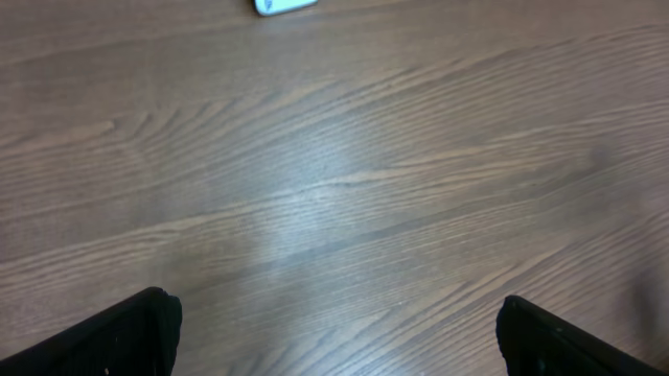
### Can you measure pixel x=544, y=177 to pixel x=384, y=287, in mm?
approx 273 mm

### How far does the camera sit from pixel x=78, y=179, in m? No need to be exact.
Pixel x=78, y=179 sits about 0.35 m away.

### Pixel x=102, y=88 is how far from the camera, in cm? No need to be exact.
37 cm or so.

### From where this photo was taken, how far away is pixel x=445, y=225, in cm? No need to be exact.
Estimated at 42 cm.

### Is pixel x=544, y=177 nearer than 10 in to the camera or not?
no

